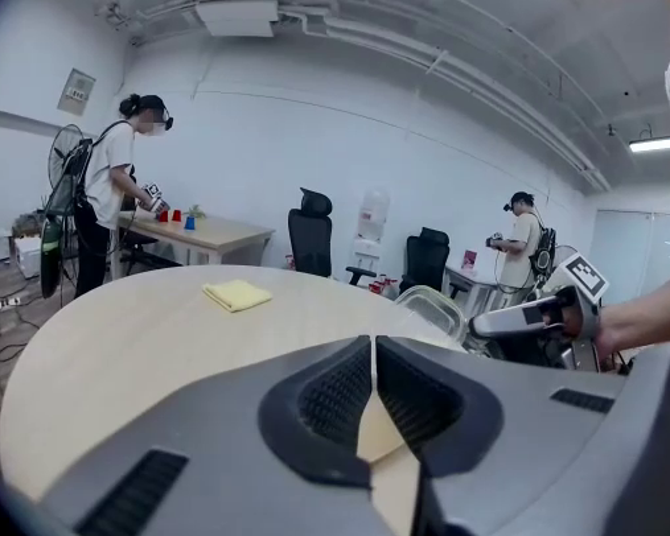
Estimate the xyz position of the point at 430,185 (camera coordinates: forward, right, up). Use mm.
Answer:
(1862, 1012, 883)

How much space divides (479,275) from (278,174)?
2.440 metres

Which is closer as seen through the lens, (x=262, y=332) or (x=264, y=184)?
(x=262, y=332)

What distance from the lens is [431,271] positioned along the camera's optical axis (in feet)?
6.334

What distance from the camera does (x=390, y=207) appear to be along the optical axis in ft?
6.350

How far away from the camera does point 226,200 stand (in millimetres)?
1969

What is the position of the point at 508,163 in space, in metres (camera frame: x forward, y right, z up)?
(1.746, 2.193, 1.310)

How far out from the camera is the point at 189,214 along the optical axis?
1.576m

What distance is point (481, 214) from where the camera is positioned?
1.918m

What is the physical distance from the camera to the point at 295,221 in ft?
3.807

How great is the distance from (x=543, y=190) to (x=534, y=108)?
53.05 inches

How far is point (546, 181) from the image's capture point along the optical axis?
1788 millimetres

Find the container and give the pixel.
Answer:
(431, 306)

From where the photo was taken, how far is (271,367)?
85 millimetres

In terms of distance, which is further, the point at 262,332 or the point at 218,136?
the point at 218,136

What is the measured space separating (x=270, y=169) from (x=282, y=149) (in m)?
0.239

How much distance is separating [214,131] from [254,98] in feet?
1.872
